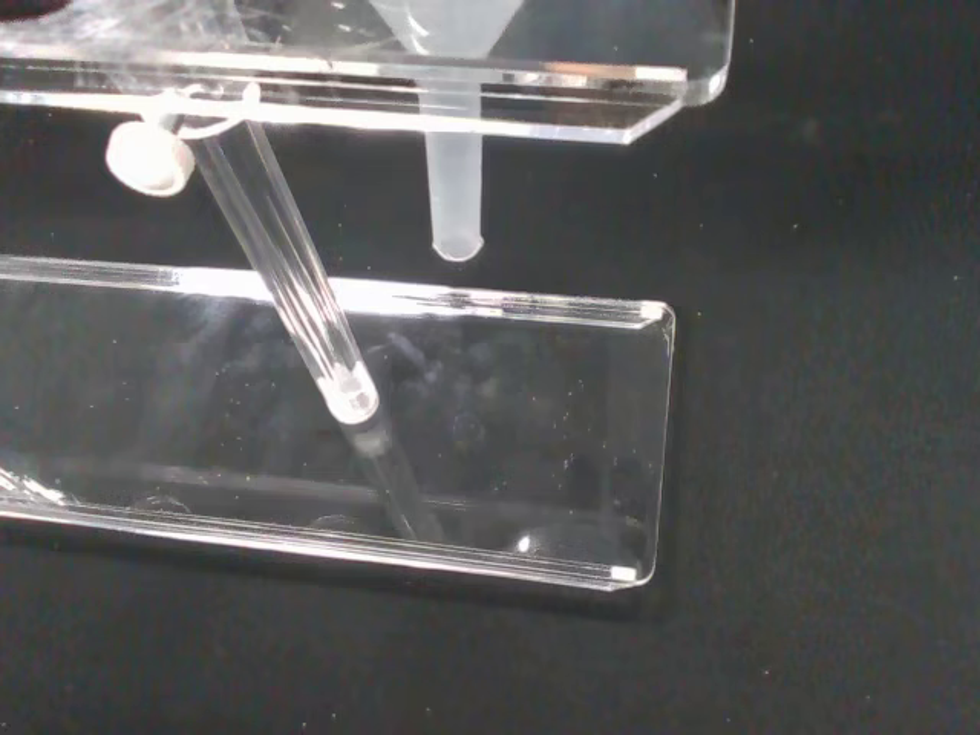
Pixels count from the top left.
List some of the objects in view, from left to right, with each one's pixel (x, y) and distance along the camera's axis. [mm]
1. clear plastic tube: [241, 169]; 200 mm
2. clear acrylic rack: [284, 406]; 308 mm
3. translucent plastic funnel: [447, 28]; 129 mm

